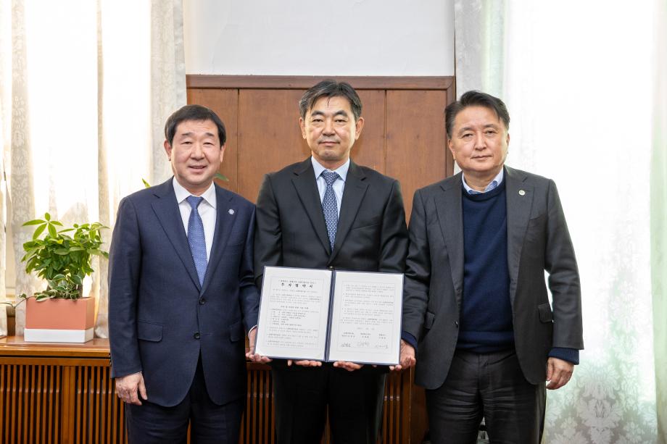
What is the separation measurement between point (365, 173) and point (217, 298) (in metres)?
0.71

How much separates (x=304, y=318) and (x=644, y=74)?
2.07 meters

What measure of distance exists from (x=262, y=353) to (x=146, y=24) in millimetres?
2124

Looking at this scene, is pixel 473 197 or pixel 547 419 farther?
pixel 547 419

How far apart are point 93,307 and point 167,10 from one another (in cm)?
165

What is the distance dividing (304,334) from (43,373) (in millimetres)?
1596

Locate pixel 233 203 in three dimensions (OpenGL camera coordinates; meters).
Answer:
(-0.37, 0.07, -2.11)

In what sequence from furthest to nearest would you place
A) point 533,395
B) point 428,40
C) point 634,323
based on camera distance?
point 428,40
point 634,323
point 533,395

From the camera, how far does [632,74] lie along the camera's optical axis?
2.77 m

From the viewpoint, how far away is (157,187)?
208cm

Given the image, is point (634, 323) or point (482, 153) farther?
point (634, 323)

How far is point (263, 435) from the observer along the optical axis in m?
2.82

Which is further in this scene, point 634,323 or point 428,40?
point 428,40

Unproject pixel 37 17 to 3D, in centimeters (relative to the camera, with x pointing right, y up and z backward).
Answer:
(-162, 112, -314)

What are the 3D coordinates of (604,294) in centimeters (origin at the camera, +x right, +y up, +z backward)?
(130, -35, -276)

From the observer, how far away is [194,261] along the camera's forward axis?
1.99 metres

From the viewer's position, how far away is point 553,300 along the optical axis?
2.00 meters

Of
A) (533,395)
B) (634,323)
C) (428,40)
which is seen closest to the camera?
(533,395)

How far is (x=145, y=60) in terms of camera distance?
3154mm

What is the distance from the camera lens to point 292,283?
1955mm

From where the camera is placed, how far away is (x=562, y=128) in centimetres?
287

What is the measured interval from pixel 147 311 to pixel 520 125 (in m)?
2.01

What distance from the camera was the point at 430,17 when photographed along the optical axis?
126 inches
